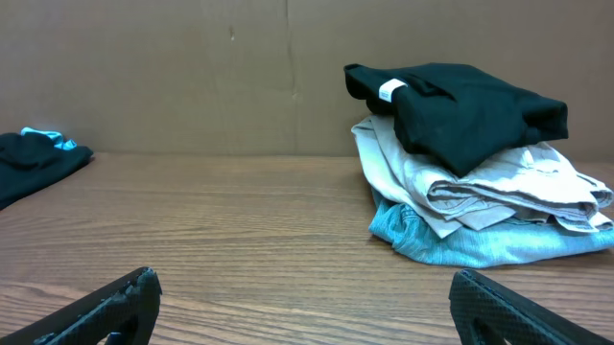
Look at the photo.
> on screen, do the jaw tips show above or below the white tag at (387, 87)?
Below.
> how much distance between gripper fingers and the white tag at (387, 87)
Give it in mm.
333 mm.
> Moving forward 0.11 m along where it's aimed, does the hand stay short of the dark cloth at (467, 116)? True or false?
True.
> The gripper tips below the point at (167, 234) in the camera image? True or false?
True.
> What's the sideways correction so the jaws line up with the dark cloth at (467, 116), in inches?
Right 7.0 in.
